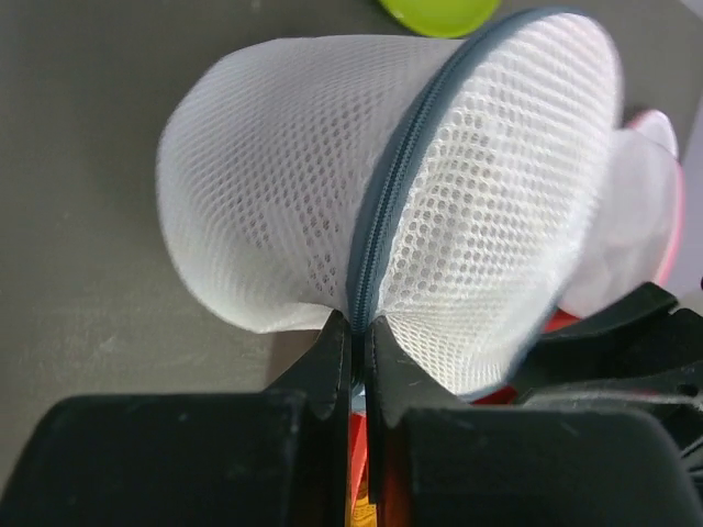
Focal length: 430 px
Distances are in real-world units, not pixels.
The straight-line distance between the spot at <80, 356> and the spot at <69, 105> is 13.9 centimetres.
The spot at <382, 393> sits 7.7 centimetres from the camera.
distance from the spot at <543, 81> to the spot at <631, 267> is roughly 29.5 centimetres
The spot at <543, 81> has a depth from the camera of 13.8 centimetres.
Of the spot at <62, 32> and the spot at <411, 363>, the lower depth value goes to the spot at <411, 363>.
